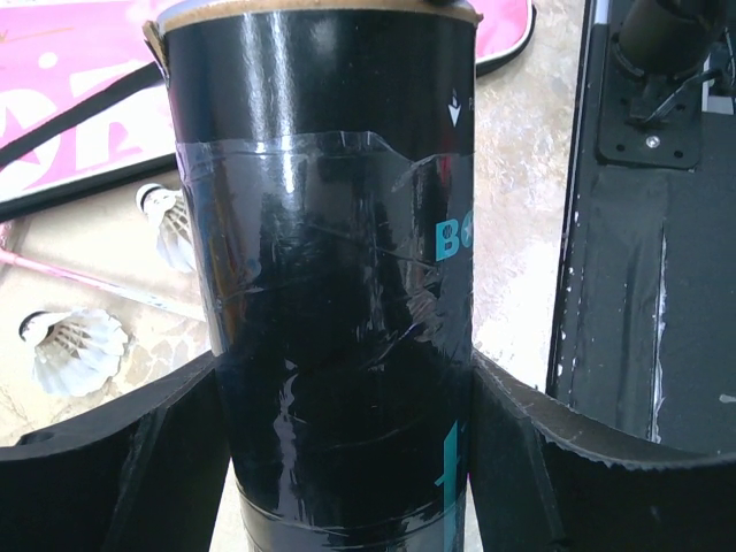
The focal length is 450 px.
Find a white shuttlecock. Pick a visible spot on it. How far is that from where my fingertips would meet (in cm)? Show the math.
Where the fingertips would meet: at (350, 353), depth ≈ 14.8 cm
White shuttlecock: at (77, 344), depth ≈ 34.9 cm
Ahead = object depth − fingertip depth = 34.9 − 14.8 = 20.1 cm
Right of the fingertips ≈ -22.6 cm
Down from the fingertips ≈ 2.6 cm
Total distance = √(ahead² + right² + down²) = √(20.1² + (-22.6)² + 2.6²) = 30.4 cm
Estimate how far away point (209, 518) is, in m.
0.115
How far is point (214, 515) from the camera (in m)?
0.119
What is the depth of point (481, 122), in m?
0.363
